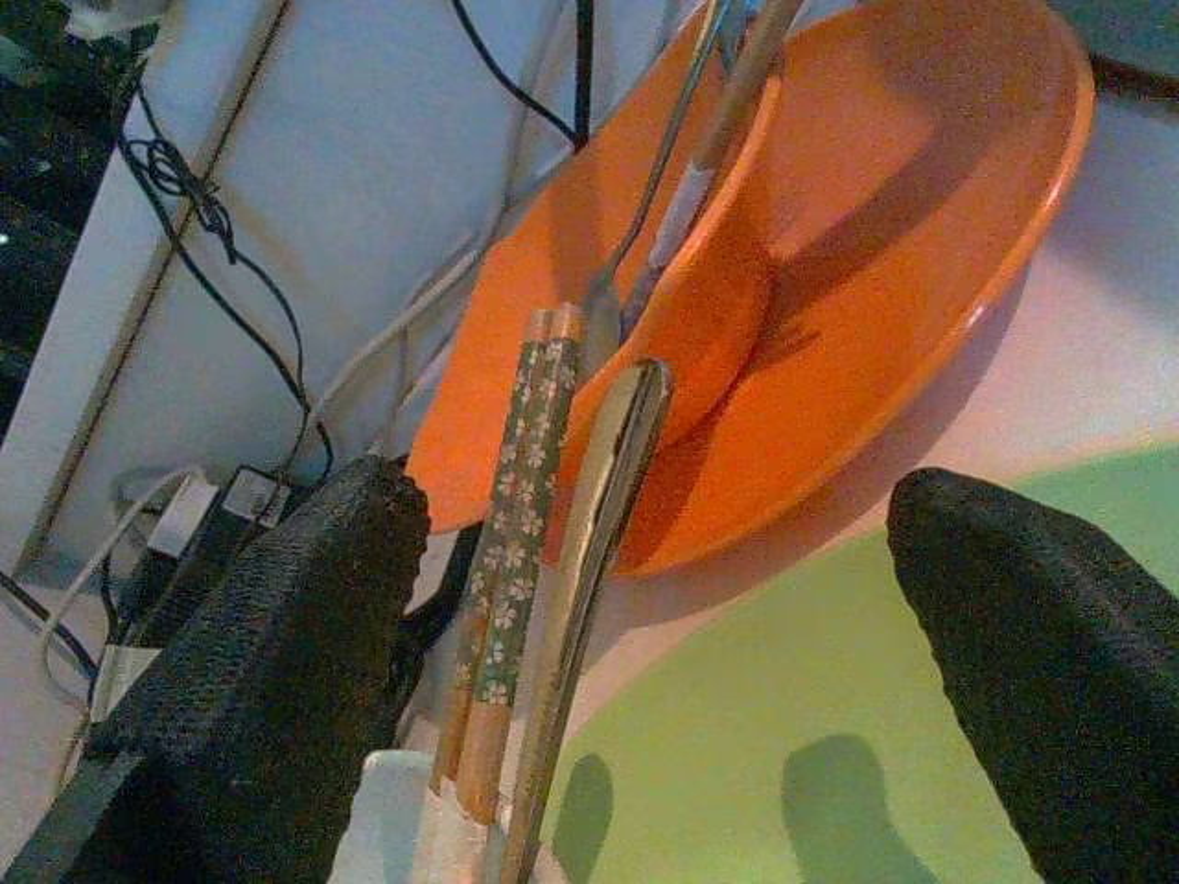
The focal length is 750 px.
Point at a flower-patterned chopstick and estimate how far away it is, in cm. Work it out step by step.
Location: (518, 560)
Edges: (467, 811), (562, 306)
Size in the image = sqrt((562 - 467)**2 + (811 - 306)**2) = 514 px
Real size ~ 8.6 cm
Distance from the camera = focal length * real size / size in the image = 750 * 8.6 / 514 = 12.5 cm
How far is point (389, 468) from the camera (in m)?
0.096
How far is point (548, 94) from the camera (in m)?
0.379
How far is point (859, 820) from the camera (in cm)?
12.9
